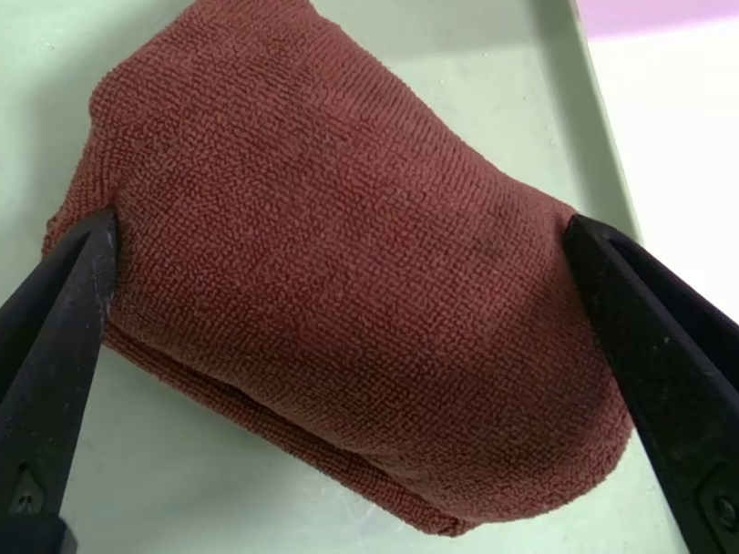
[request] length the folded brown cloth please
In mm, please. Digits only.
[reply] 125
